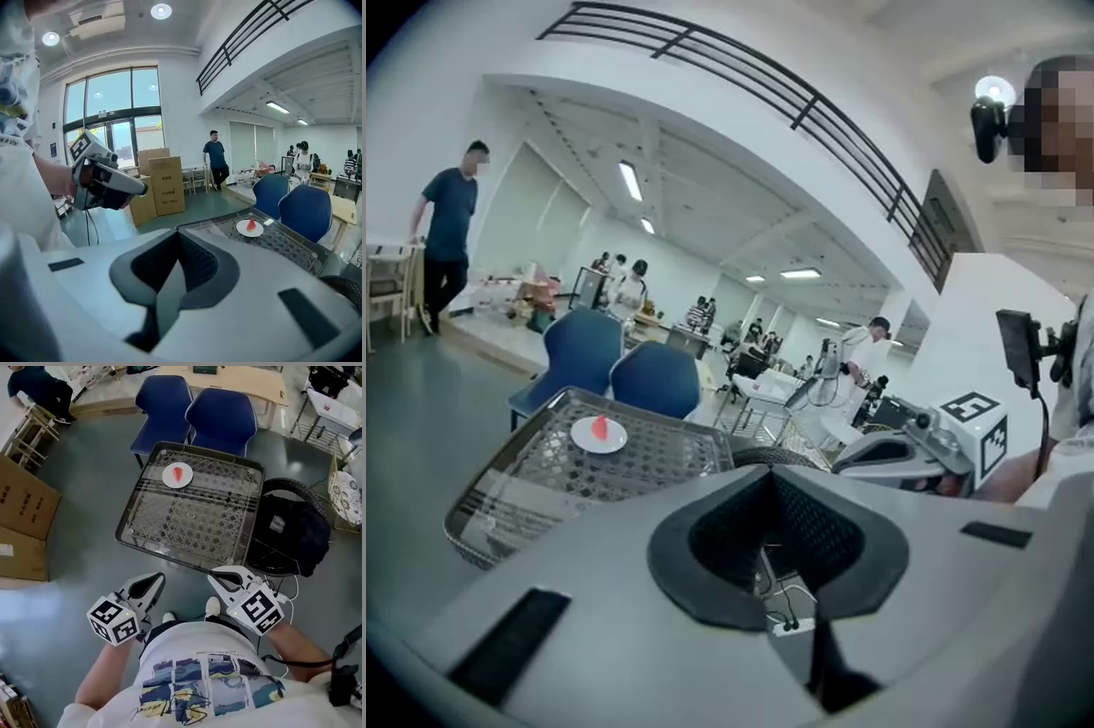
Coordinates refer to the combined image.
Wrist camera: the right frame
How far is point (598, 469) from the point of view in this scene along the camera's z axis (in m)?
0.492

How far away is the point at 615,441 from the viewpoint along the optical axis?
0.603 meters

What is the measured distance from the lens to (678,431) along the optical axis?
0.801 meters

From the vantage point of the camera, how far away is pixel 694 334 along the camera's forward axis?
14.604 ft

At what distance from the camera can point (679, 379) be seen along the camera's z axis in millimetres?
1137

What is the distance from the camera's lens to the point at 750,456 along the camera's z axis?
0.941 m

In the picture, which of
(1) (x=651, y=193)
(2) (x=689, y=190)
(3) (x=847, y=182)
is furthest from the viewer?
(1) (x=651, y=193)

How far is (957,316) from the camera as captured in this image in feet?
6.840

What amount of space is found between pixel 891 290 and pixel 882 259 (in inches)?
26.12

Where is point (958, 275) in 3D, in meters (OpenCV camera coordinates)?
(3.479, -1.418, 2.076)

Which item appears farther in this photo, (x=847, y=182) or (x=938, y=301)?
(x=938, y=301)

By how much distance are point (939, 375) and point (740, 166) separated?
3824mm

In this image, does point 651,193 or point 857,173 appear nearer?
point 857,173

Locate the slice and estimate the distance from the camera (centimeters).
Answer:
[598,426], 57.2 centimeters

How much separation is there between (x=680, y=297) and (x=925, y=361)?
5911 millimetres

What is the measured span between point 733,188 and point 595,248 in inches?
192.37

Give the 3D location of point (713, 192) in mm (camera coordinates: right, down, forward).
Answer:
(-318, -2497, 2680)

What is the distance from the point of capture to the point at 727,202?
280.5cm
